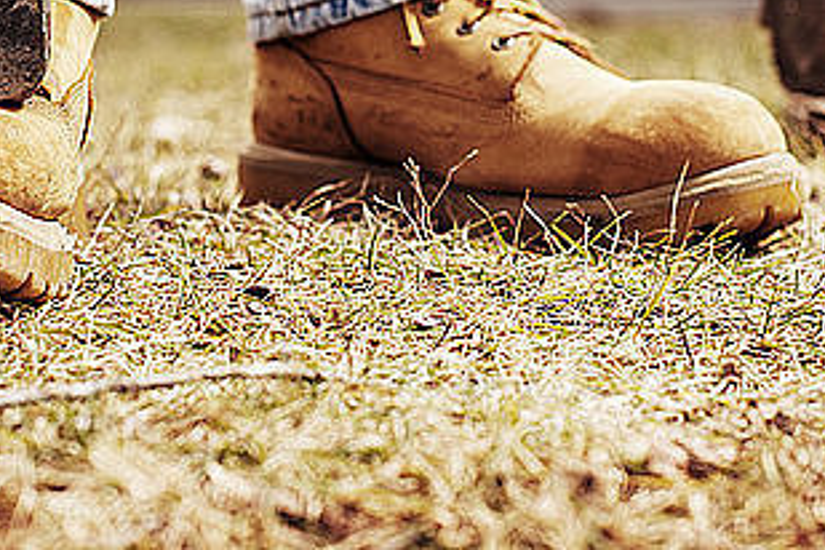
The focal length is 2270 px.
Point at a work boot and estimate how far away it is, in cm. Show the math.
Pixel: (511, 129)
Edges: (254, 86), (799, 172)
Apparent size = sqrt((799 - 254)^2 + (172 - 86)^2) = 552 px
Physical size ≈ 25.6 cm
Depth = focal length * physical size / apparent size = 2270 * 25.6 / 552 = 105.3 cm
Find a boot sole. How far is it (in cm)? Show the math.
Pixel: (537, 214)
Edges: (238, 182), (799, 209)
Apparent size = sqrt((799 - 238)^2 + (209 - 182)^2) = 562 px
Physical size ≈ 25.1 cm
Depth = focal length * physical size / apparent size = 2270 * 25.1 / 562 = 101.4 cm
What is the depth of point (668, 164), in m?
1.008
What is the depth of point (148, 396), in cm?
80.2
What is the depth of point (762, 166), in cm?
100.1
